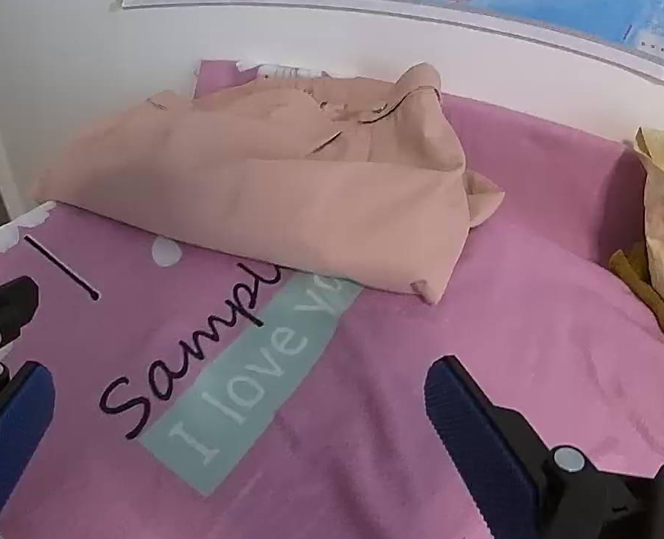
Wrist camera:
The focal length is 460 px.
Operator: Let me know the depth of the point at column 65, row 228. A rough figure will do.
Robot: 0.33 m.
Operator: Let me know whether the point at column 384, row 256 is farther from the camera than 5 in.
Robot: Yes.
